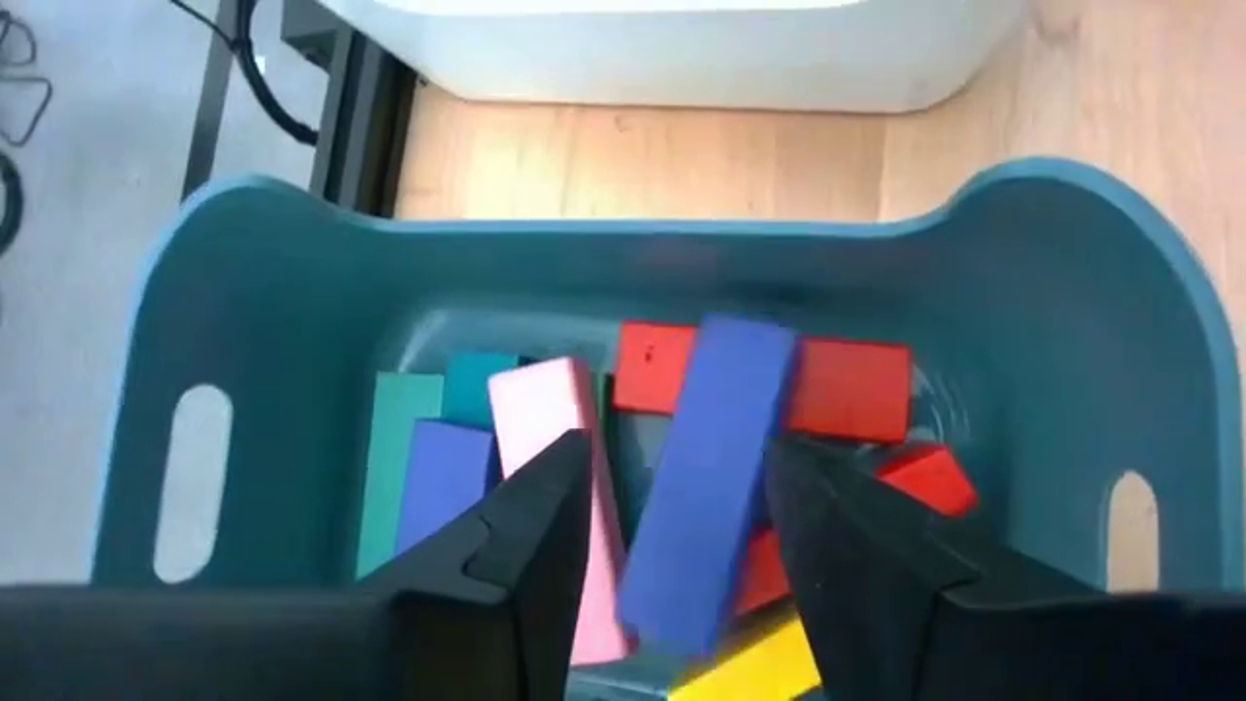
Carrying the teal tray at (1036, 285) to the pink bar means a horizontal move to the left in the frame.
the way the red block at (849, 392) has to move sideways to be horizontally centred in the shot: left.
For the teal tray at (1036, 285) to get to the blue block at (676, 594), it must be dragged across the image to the left.
